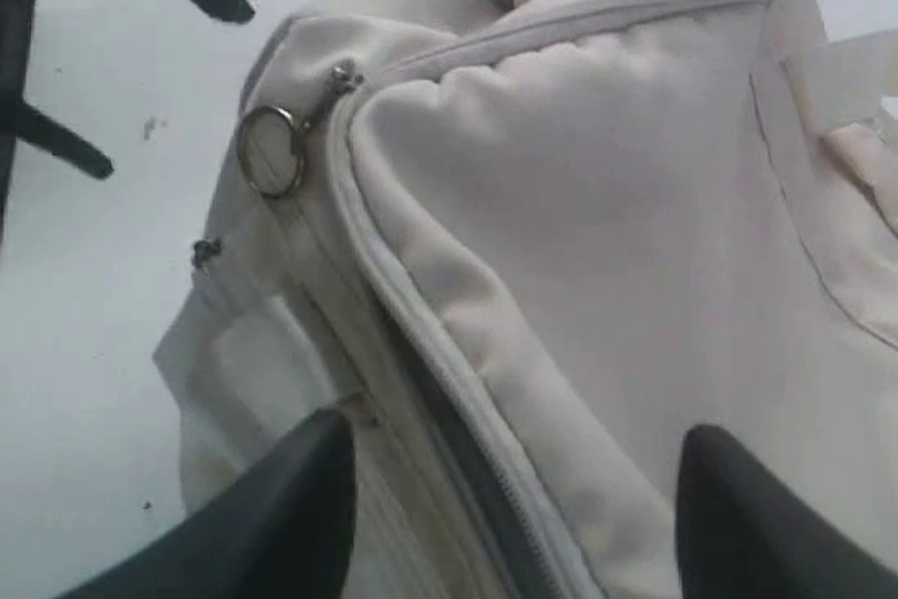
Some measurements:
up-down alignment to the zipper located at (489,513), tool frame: down 0.05 metres
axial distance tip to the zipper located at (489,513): 0.06 metres
